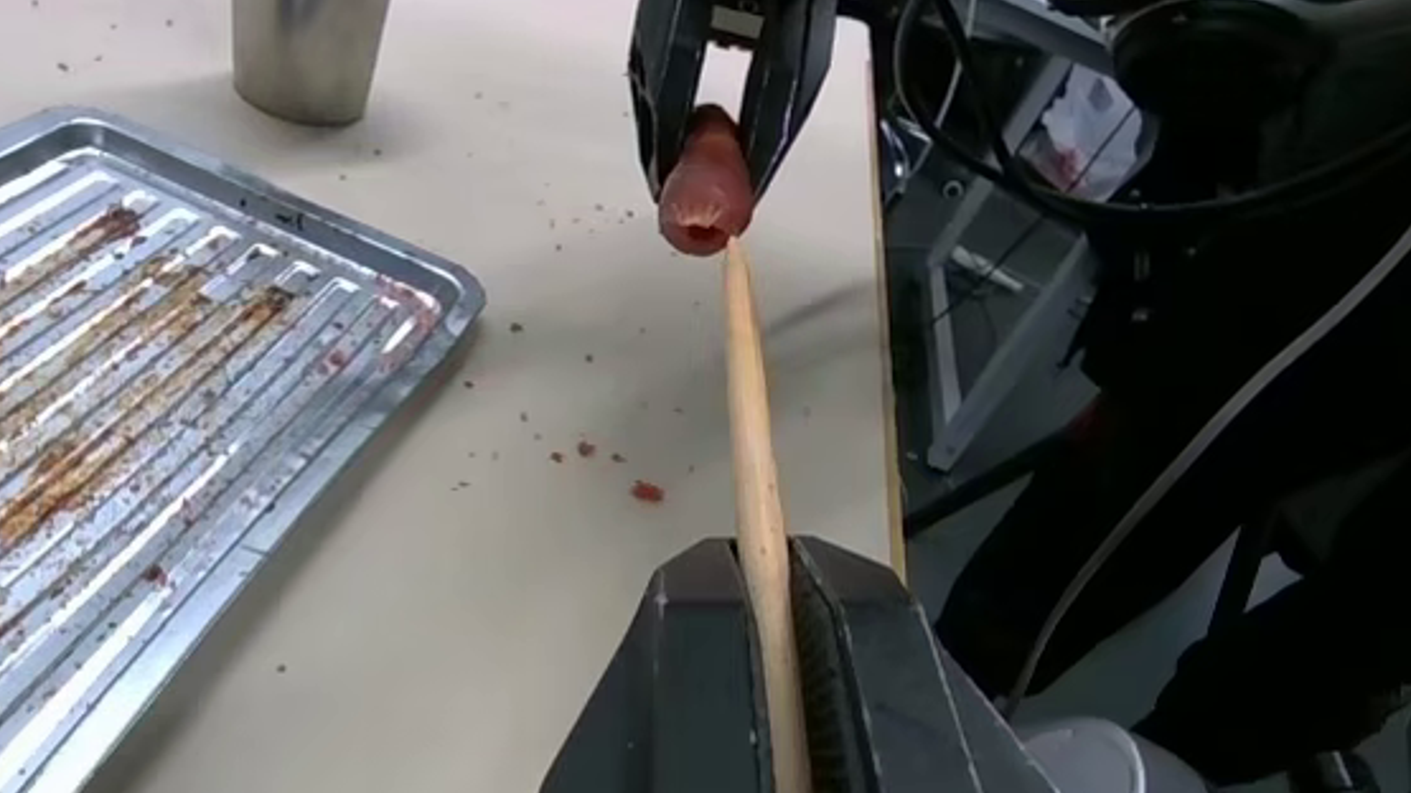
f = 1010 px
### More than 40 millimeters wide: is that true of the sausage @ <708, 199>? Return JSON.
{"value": false}

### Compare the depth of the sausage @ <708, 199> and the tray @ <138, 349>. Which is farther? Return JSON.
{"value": "tray"}

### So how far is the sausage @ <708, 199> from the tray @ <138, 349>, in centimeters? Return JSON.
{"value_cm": 15.3}

